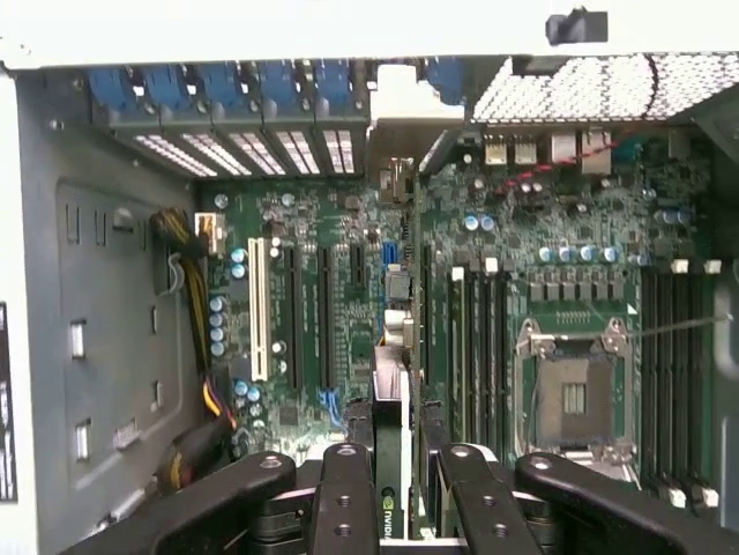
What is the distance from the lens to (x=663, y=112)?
237mm

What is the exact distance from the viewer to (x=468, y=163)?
0.28 m

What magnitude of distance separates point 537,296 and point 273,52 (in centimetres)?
21.3

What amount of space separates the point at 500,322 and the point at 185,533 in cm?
23.9

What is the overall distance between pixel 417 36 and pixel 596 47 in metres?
0.06

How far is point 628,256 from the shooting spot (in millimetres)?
288

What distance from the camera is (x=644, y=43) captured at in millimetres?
137

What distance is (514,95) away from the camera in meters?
0.21

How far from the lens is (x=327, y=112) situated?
178 mm

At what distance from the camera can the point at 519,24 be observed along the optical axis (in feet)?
0.45

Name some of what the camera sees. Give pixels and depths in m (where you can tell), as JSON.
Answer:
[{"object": "gpu", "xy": [393, 464]}, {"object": "motherboard", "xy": [348, 231], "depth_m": 0.287}]

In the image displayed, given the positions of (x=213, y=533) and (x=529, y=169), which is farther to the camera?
(x=529, y=169)

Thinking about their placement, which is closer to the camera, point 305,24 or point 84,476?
point 305,24

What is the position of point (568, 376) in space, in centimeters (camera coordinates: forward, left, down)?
(28.8, -12.7, 5.9)

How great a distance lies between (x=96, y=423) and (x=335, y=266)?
0.505 feet

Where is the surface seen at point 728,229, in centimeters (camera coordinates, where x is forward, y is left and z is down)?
(27.9, -22.3, -3.3)

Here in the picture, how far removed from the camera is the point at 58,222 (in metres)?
0.16

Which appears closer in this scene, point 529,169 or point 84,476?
point 84,476
